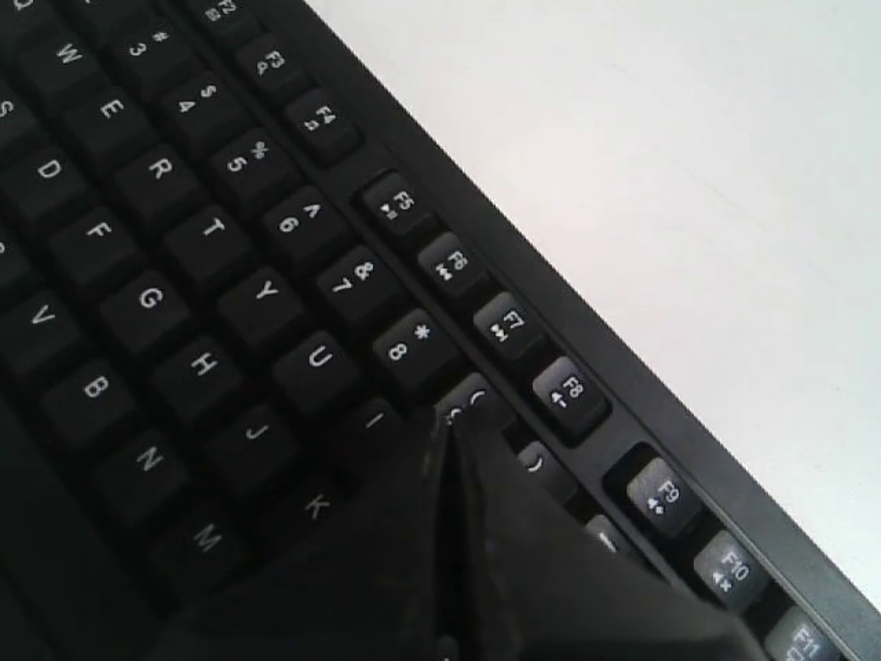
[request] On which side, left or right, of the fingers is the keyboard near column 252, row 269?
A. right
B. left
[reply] B.
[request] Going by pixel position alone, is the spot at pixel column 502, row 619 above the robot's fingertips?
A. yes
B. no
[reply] B.
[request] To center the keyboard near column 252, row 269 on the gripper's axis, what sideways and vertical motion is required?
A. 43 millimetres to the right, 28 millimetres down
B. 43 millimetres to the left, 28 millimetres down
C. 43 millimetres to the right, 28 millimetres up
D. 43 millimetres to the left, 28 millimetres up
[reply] D.
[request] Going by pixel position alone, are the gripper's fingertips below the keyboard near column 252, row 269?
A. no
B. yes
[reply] B.
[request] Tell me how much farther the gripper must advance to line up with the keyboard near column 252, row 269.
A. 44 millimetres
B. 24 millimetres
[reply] A.
